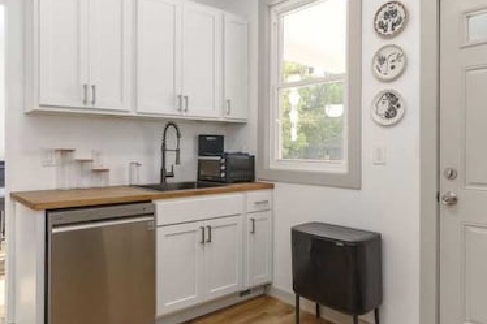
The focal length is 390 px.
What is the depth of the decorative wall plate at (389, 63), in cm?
241.0
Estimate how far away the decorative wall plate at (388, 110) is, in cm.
241.4
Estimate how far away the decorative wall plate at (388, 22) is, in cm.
240.4
